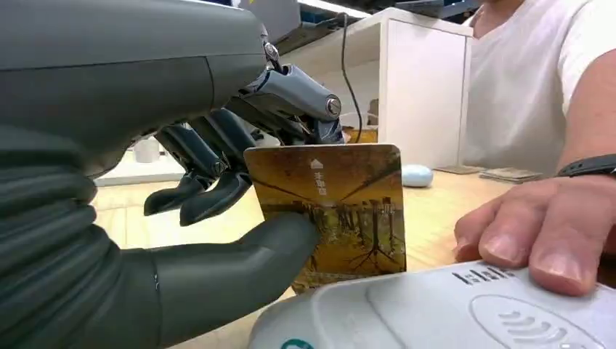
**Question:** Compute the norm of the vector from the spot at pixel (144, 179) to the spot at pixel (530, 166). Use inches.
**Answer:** 26.1 in.

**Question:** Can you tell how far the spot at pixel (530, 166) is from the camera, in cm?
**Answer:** 57.0 cm.

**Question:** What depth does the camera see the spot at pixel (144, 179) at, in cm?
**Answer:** 46.2 cm.

